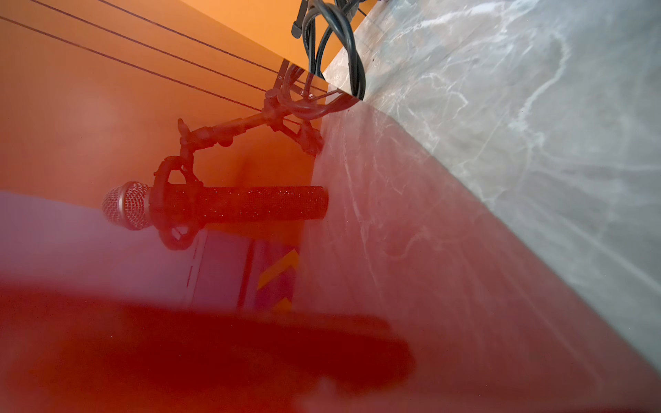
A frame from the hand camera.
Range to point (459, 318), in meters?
0.091
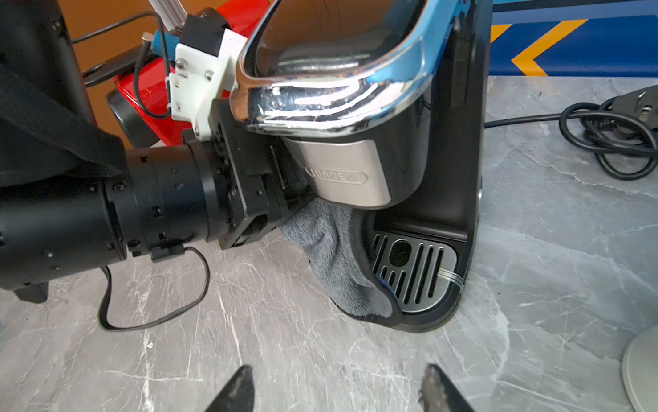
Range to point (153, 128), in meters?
0.311
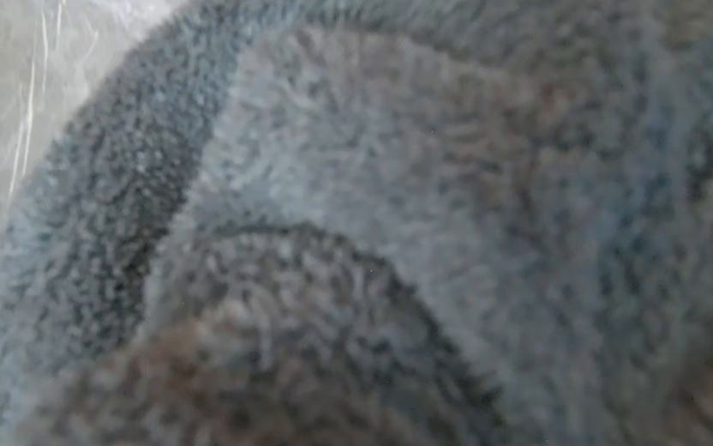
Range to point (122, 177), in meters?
0.067
